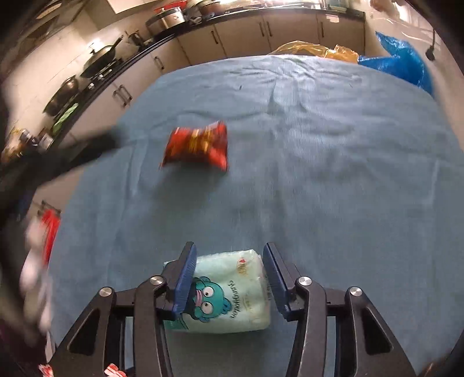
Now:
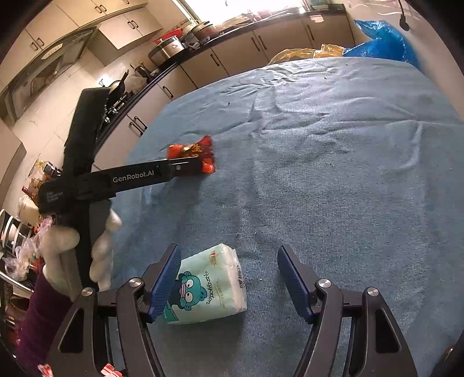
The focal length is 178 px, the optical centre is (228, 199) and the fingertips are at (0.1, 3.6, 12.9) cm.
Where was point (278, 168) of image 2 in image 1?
[307, 181]
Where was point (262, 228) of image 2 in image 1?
[288, 251]
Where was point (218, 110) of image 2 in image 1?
[227, 92]
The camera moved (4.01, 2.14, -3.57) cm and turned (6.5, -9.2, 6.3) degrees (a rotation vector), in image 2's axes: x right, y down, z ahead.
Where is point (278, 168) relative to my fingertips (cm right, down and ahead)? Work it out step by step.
In image 1: (307, 181)
Lens distortion: small
Without the rotation = (307, 181) rotated by (-6.5, 9.2, -6.3) degrees = (342, 190)
Shift in x = 342 - 278 = 64 px
Pixels from centre = 342 - 228 = 114 px
Depth = (focal length · move right - pixels from centre · move ahead) / shift = (178 · 4.01 - 114 · (-3.57)) / 64 = (713.78 - (-406.98)) / 64 = 1120.76 / 64 = 17.5 cm
Right of the camera ≈ 5.1 cm
Down from the camera ≈ -3.2 cm
From the fingertips = (right, down, depth) - fingertips = (5.1, -3.2, 17.5) - (0.1, 3.6, 12.9) = (5.0, -6.8, 4.6) cm
Between the fingers? no
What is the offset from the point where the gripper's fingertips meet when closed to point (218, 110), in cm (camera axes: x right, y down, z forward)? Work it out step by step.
In image 1: (227, 92)
Lens distortion: large, but it mostly cancels out here
Without the rotation = (227, 92) rotated by (-6.5, 9.2, -6.3) degrees = (245, 116)
Shift in x = 245 - 218 = 27 px
Pixels from centre = 245 - 228 = 17 px
Depth = (focal length · move right - pixels from centre · move ahead) / shift = (178 · 4.01 - 17 · (-3.57)) / 27 = (713.78 - (-60.69)) / 27 = 774.47 / 27 = 28.7 cm
Right of the camera ≈ -1.9 cm
Down from the camera ≈ -15.8 cm
From the fingertips = (right, down, depth) - fingertips = (-1.9, -15.8, 28.7) - (0.1, 3.6, 12.9) = (-2.0, -19.4, 15.8) cm
Between the fingers? no
